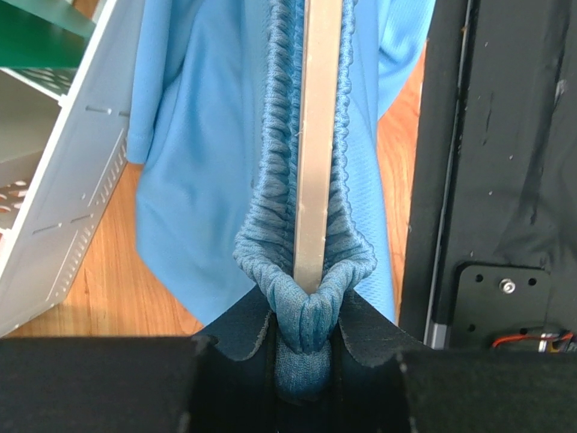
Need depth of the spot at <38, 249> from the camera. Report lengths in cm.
Relative to the camera, the spot at <38, 249> sits at a depth of 24.9cm.
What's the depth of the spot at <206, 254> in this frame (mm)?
The distance from the camera to the spot at <206, 254> is 283mm.
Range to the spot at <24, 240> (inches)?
The distance from the camera to the spot at <24, 240> is 9.0in.
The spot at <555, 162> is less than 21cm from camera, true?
No
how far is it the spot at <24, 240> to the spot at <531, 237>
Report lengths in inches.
The vector from the spot at <24, 240> to the spot at <531, 237> has a length of 13.3in.
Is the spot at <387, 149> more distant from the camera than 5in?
Yes
